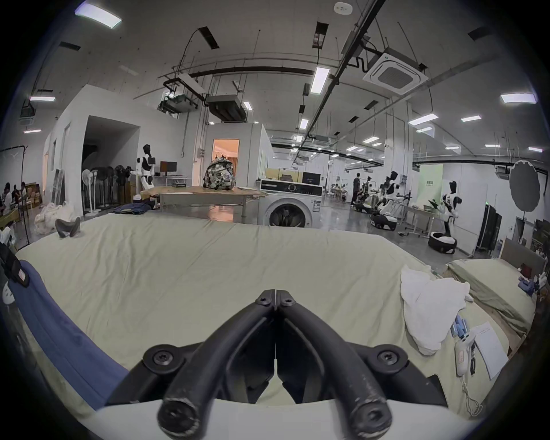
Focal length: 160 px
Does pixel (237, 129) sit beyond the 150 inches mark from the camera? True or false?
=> True
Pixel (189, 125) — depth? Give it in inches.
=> Roughly 200.9 inches
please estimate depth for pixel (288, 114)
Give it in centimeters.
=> Roughly 723.1 centimeters
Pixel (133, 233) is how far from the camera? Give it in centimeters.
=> Roughly 58.8 centimeters
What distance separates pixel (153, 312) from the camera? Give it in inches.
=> Roughly 10.2 inches
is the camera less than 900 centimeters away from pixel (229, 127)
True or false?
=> True
